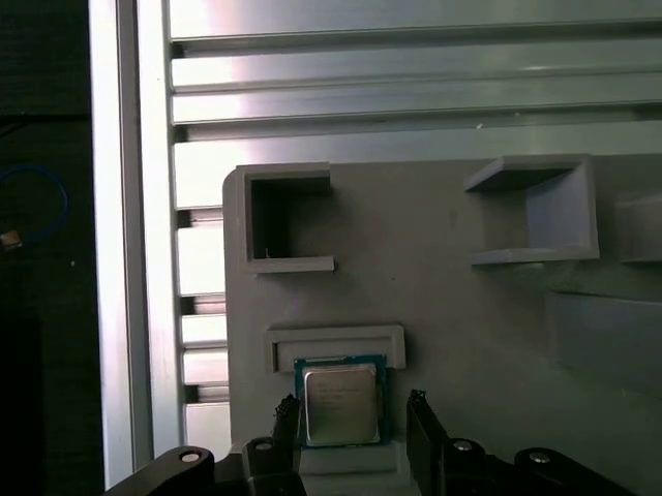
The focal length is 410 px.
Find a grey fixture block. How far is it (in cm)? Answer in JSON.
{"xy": [536, 198], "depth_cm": 17.3}
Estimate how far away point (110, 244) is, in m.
0.186
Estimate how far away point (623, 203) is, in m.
0.182
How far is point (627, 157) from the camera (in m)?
0.185
